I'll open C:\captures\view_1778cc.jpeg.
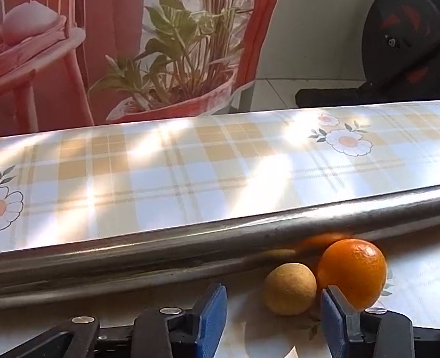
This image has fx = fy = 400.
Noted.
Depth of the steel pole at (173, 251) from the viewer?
Its depth is about 6.9 in.
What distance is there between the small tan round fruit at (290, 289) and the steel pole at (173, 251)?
Close to 2.2 in.
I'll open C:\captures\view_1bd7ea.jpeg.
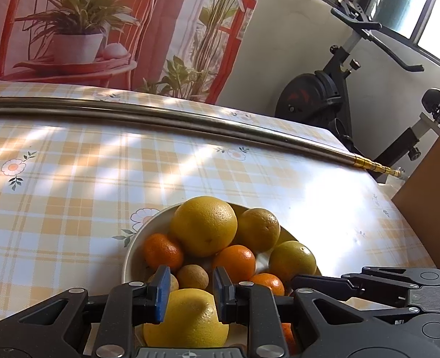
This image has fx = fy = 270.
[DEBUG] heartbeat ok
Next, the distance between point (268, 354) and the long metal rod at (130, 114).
I'd say 14.3 in.
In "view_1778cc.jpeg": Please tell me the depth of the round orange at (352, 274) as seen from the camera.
I'd estimate 6.7 in.
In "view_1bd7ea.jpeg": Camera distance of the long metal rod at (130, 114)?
14.3 in from the camera.
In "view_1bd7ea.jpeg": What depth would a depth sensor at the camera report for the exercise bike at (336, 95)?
It's about 45.6 in away.
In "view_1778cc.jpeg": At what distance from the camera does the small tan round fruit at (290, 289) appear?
I'd say 6.7 in.
